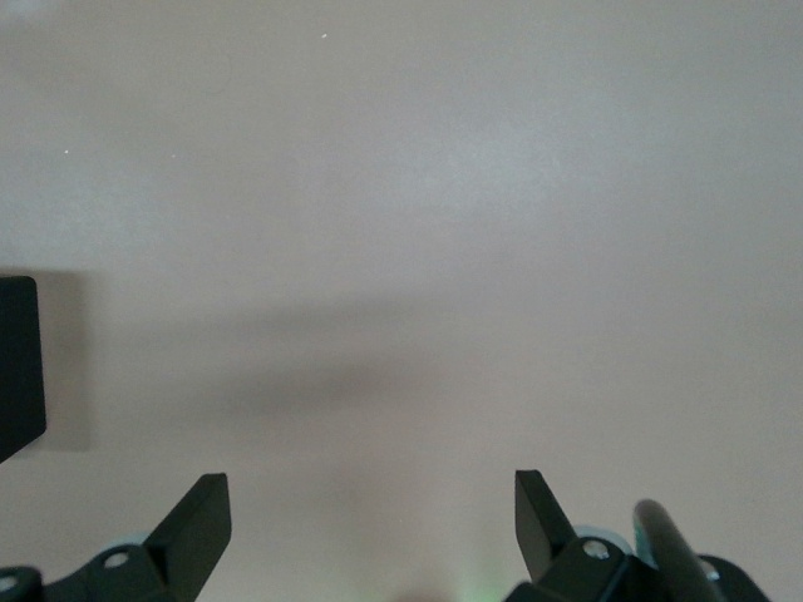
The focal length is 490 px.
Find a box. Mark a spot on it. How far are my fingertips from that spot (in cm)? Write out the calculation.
Where the fingertips would meet: pixel (372, 479), depth ≈ 16.4 cm
Box: pixel (19, 364), depth ≈ 61.3 cm
Ahead = object depth − fingertip depth = 61.3 − 16.4 = 44.9 cm
Right of the fingertips ≈ -48.1 cm
Down from the fingertips ≈ 1.9 cm
Straight-line distance = √(ahead² + right² + down²) = √(44.9² + (-48.1)² + 1.9²) = 65.8 cm
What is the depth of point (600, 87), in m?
0.585
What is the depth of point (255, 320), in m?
0.646
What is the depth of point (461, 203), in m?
0.613
